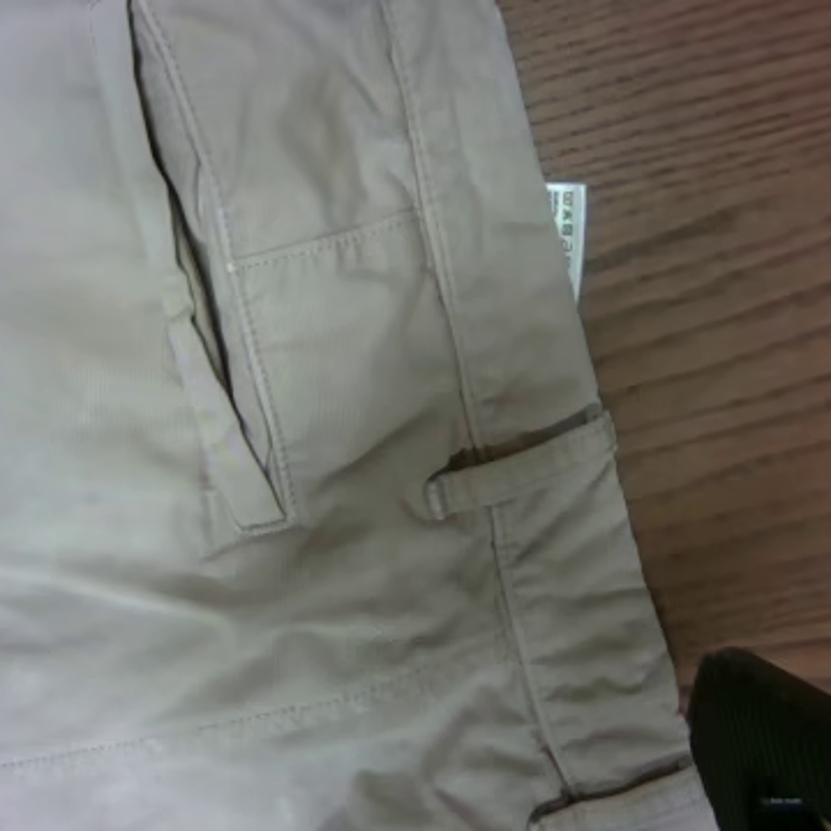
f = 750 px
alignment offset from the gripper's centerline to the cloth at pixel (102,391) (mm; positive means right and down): -75, 20
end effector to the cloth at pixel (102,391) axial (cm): 14.4
